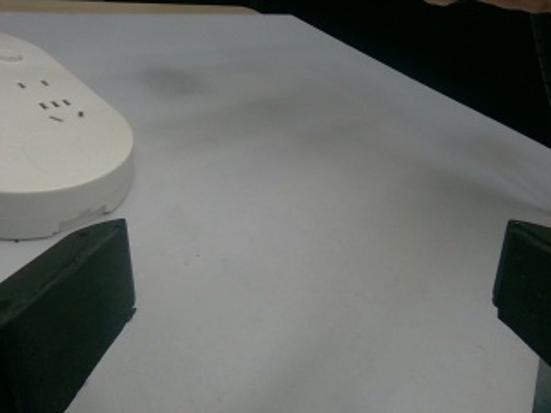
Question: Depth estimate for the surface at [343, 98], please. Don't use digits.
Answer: Forty-four centimetres

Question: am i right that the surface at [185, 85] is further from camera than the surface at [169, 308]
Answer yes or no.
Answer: Yes

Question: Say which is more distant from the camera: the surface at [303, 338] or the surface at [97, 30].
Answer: The surface at [97, 30]

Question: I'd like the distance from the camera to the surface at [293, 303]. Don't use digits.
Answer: Nineteen centimetres

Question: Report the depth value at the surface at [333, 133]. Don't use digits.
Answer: Thirty-six centimetres

